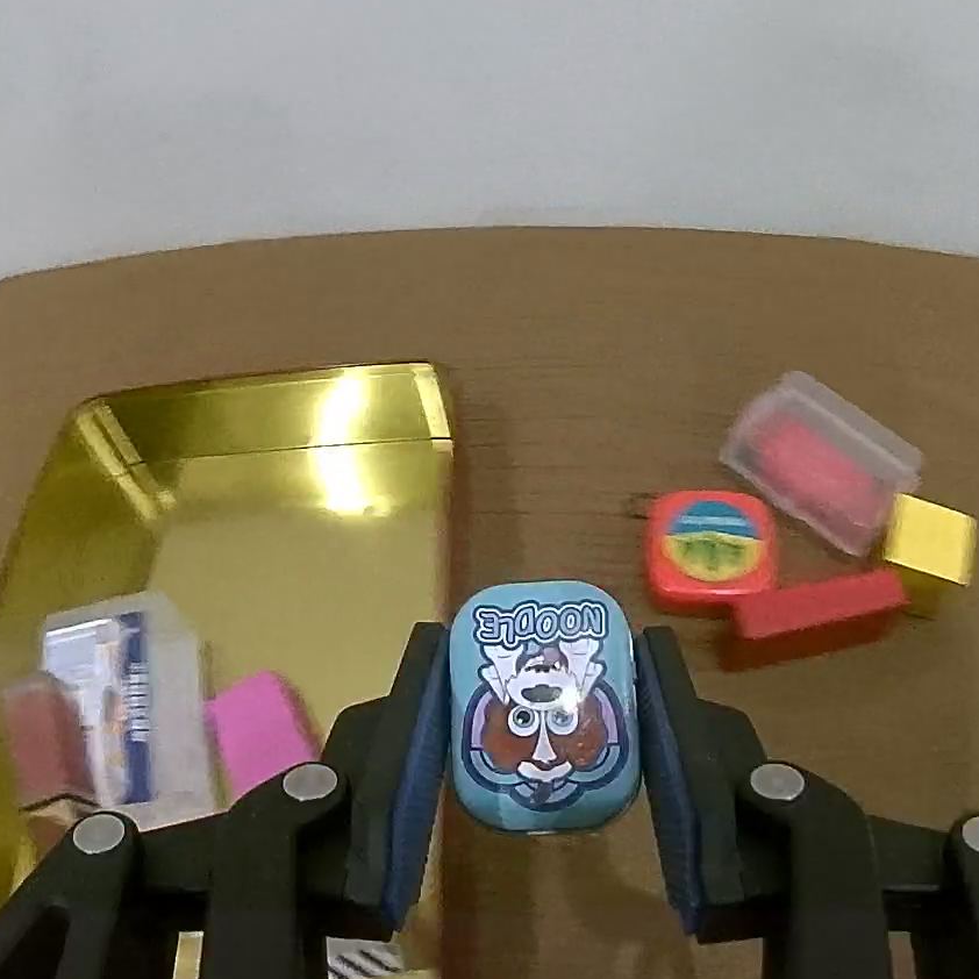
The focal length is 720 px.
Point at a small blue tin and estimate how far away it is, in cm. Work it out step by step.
Position in the image: (545, 726)
Opposite edges: (450, 712), (636, 703)
Span in pixels = sqrt((636 - 450)^2 + (712 - 703)^2) = 186 px
Real span ≈ 2.7 cm
Distance from the camera = focal length * real span / span in pixels = 720 * 2.7 / 186 = 10.5 cm
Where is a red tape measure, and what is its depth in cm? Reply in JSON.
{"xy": [709, 563], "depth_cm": 24.8}
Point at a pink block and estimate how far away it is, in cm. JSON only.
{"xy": [258, 726], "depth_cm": 21.4}
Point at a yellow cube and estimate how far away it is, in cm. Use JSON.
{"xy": [929, 541], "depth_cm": 23.7}
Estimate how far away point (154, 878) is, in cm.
6.2
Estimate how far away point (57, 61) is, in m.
0.319
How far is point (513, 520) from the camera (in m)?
0.301
